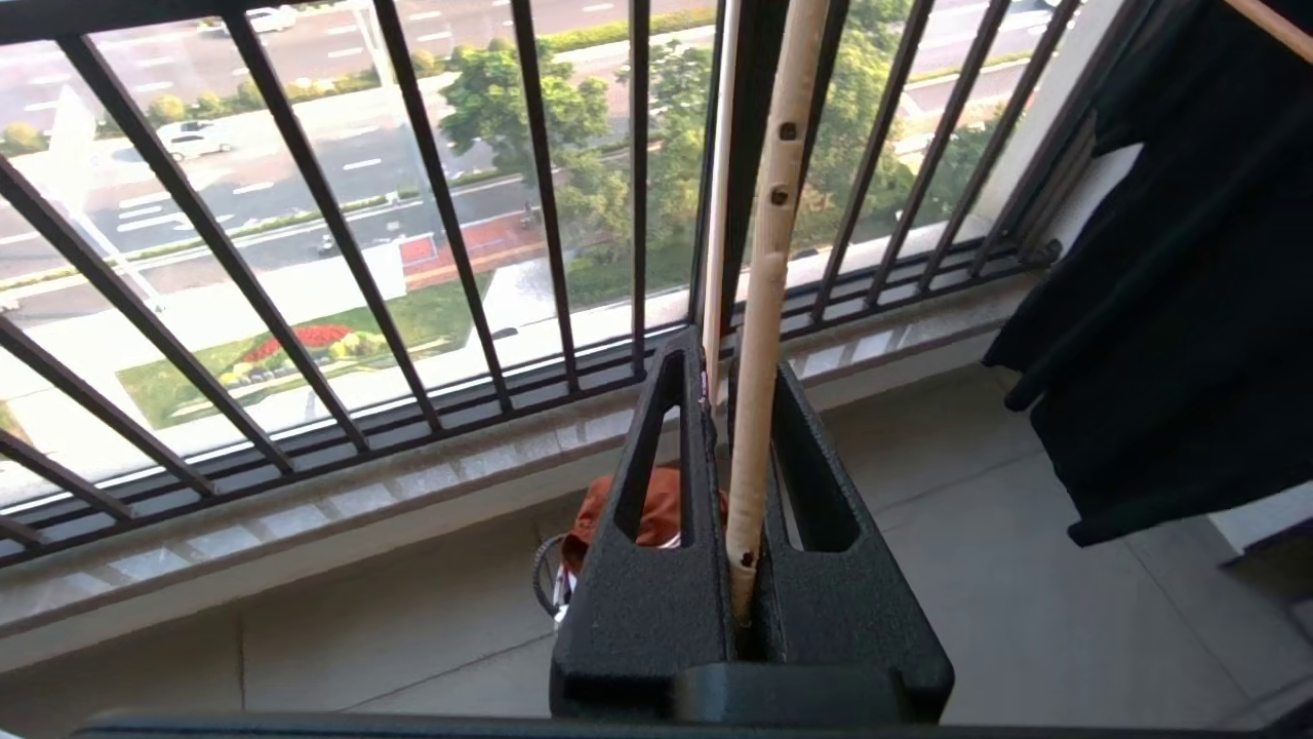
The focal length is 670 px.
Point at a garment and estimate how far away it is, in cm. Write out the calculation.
Pixel: (1155, 340)
Edges: (1148, 44), (1148, 526)
Span in pixels = 526 - 44 = 482 px
Physical span: about 59.3 cm
Distance from the camera = focal length * physical span / span in pixels = 670 * 59.3 / 482 = 82.4 cm
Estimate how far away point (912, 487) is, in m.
1.518
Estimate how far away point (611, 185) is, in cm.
92.8
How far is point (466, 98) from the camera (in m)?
0.737
